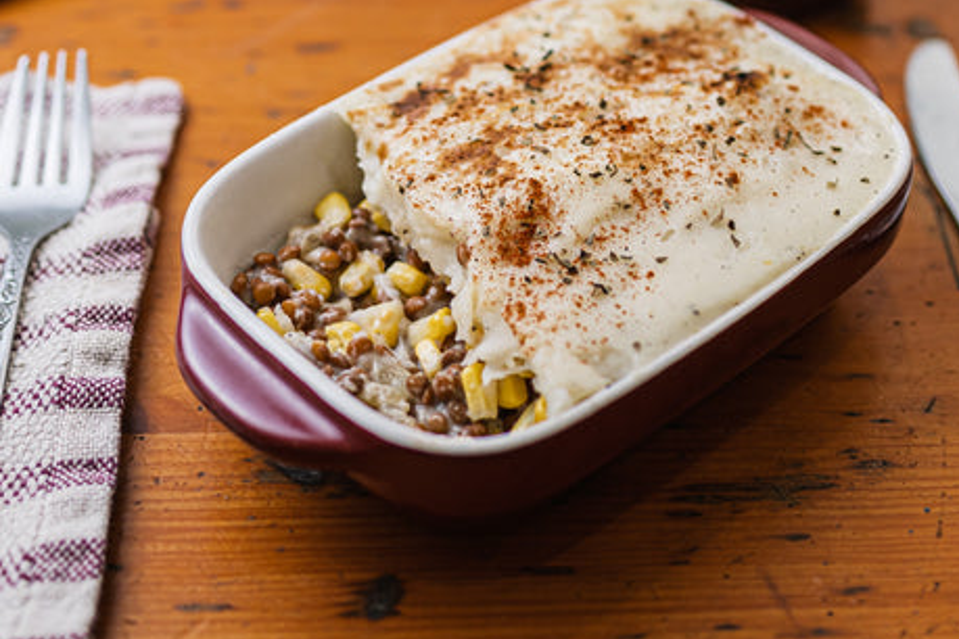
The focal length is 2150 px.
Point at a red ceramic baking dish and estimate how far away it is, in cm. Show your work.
Pixel: (466, 462)
Edges: (178, 356), (886, 249)
Size in the image = √((886 - 178)² + (356 - 249)²) = 716 px
Actual size ≈ 16.0 cm
Distance from the camera = focal length · actual size / size in the image = 2150 · 16.0 / 716 = 48.0 cm
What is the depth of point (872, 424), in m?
0.521
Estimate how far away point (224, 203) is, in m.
0.510
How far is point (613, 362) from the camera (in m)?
0.482
